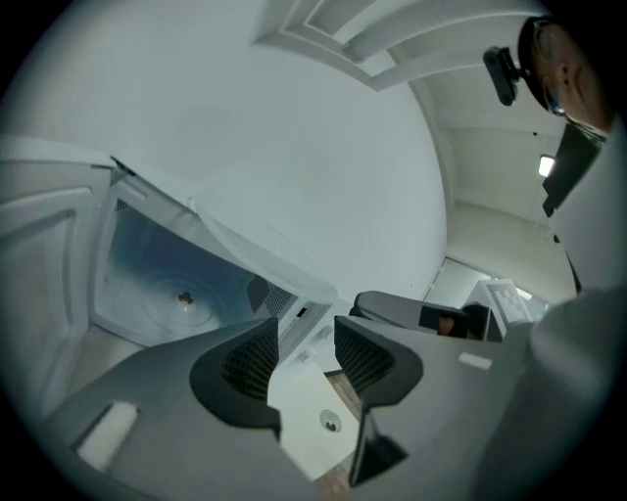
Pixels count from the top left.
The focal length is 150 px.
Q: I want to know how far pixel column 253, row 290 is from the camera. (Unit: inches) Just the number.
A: 14.5
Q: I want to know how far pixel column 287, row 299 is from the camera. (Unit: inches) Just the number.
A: 10.3
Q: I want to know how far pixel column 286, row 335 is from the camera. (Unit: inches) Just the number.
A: 10.3
